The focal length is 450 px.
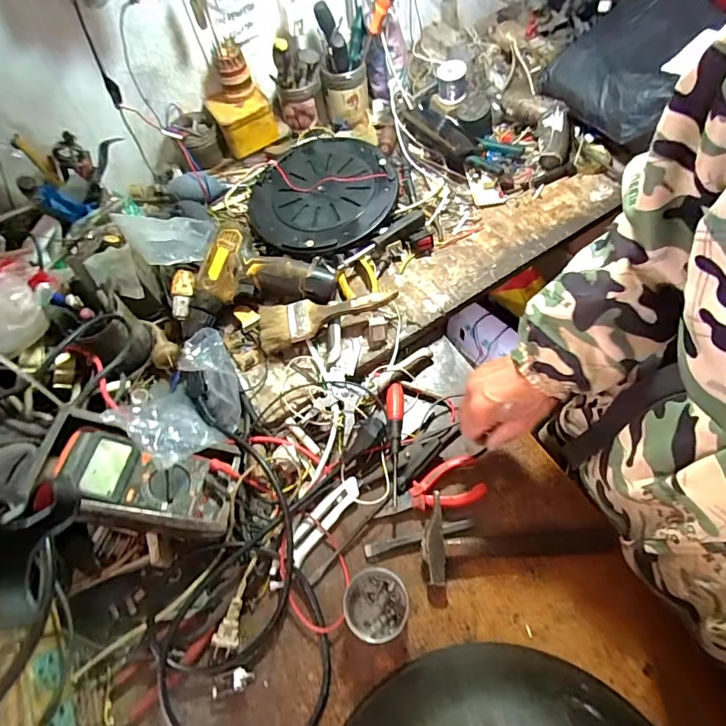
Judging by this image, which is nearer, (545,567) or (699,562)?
(699,562)

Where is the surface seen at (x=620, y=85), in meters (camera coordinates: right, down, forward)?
(0.416, -0.449, 0.731)

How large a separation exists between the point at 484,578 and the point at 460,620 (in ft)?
0.169

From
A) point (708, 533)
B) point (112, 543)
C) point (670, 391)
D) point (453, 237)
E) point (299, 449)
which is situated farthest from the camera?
point (453, 237)

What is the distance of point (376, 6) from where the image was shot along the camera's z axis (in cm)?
78.4

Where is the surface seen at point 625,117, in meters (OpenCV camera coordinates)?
(0.416, -0.390, 0.716)

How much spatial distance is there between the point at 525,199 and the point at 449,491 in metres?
0.503

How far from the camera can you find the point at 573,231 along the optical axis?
71.2 centimetres

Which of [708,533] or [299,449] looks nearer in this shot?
[708,533]

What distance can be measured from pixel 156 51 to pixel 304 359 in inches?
23.31

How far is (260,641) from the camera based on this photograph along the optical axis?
483 mm

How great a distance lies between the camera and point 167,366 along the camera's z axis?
2.168 feet

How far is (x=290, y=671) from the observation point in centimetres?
47.2

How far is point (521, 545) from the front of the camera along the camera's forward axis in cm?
51.0

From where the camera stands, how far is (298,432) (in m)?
0.593

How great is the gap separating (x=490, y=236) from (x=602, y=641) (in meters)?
0.554

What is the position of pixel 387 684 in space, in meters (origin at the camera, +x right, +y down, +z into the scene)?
(0.023, 0.312, 0.442)

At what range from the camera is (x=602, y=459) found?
1.442 ft

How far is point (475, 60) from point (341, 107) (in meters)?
0.282

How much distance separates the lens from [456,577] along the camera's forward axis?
1.665 feet

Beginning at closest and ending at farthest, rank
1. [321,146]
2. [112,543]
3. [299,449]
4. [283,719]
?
[283,719] < [112,543] < [299,449] < [321,146]

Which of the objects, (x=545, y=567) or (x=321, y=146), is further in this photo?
(x=321, y=146)

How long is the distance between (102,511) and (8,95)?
664 millimetres
